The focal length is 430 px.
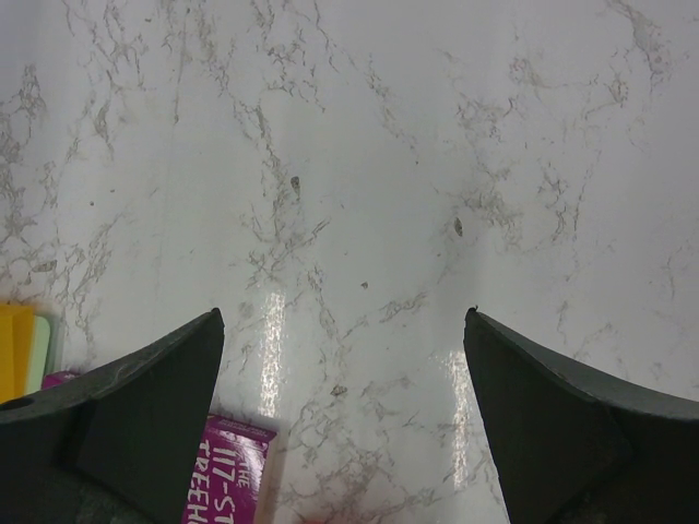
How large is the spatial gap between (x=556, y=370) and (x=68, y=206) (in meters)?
0.41

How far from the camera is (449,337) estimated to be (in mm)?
308

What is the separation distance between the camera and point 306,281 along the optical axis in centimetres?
32.9

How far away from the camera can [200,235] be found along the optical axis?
0.35 meters

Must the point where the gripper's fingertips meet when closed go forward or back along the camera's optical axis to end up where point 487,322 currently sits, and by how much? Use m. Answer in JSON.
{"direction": "back", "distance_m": 0.022}

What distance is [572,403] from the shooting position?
0.08 metres

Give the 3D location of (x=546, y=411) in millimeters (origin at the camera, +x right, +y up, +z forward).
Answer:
(41, -31, 88)

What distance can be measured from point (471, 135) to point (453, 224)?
66 mm

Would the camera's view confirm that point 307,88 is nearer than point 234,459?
No

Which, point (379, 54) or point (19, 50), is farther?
point (19, 50)

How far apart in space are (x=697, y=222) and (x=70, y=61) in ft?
1.69

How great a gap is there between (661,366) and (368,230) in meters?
0.22

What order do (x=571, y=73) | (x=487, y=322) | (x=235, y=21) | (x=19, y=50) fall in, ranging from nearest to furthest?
(x=487, y=322) → (x=571, y=73) → (x=235, y=21) → (x=19, y=50)

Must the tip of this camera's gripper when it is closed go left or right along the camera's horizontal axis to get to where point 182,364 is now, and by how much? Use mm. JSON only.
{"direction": "left", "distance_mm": 42}

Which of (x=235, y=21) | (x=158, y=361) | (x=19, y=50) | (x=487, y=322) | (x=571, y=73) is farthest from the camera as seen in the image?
(x=19, y=50)

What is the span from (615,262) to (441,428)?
167 millimetres

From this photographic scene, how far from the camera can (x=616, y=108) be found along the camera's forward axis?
29.5cm

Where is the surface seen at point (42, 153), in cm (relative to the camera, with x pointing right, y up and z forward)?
(-27.4, 9.8, 38.0)

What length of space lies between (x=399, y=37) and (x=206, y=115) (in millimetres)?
166

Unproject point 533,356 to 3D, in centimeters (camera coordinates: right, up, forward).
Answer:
(4.4, -2.2, 10.0)

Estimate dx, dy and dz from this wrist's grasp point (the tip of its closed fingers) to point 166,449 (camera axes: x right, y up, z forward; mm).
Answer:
(-42, -25, -45)

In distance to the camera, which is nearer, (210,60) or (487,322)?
(487,322)

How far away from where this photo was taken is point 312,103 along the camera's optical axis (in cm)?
33.5

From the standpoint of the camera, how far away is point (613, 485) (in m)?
0.07

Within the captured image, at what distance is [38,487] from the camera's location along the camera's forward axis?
6.2cm

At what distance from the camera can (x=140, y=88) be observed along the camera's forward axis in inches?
14.34

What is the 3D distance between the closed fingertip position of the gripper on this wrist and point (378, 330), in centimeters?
17.3
